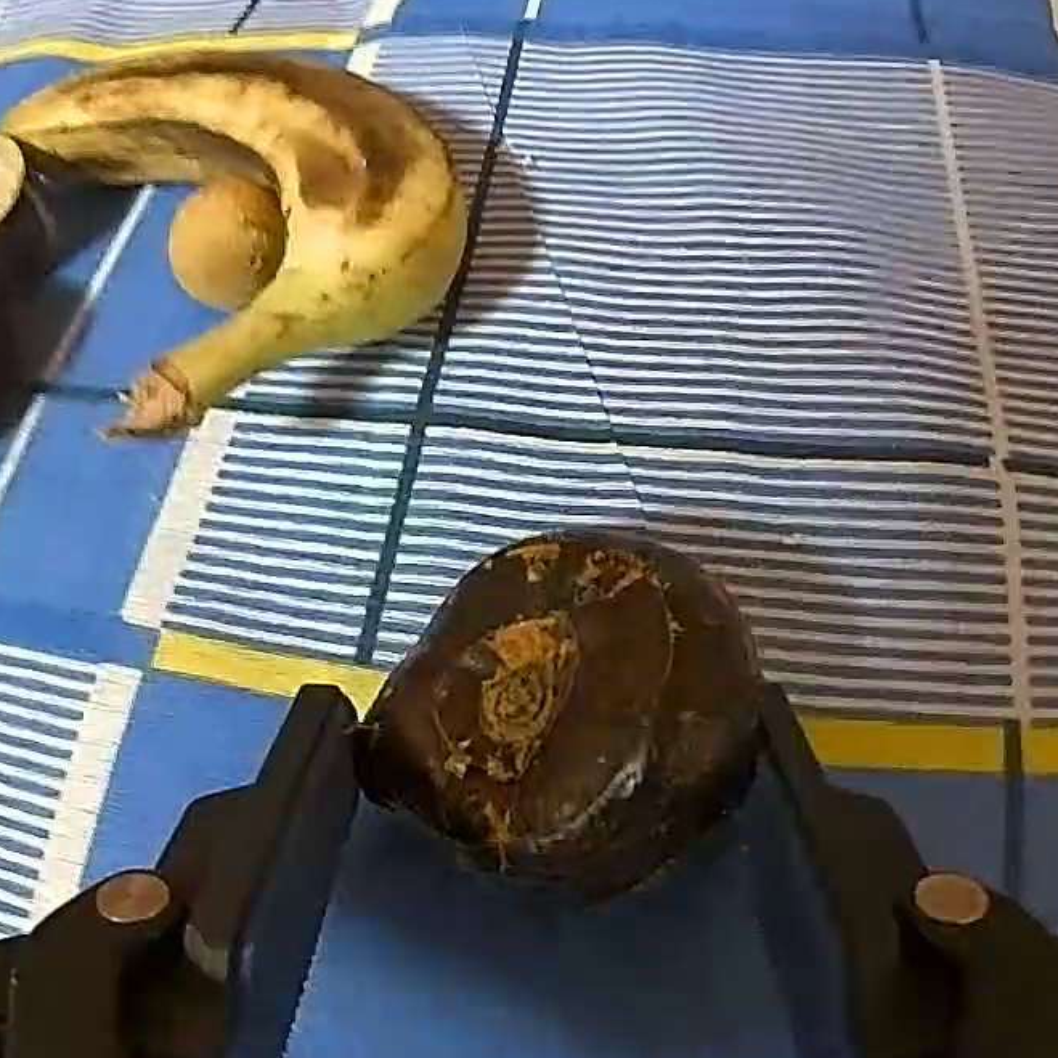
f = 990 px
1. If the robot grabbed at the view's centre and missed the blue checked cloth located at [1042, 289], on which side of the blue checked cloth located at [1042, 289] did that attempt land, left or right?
left
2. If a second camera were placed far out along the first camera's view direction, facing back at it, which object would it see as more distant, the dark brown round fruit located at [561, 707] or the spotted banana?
the dark brown round fruit
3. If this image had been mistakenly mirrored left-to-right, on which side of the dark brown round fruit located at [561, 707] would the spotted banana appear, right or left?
right
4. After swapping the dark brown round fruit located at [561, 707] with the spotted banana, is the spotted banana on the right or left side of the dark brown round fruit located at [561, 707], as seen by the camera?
right
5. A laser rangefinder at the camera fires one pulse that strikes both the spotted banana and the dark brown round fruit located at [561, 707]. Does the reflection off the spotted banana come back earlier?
no
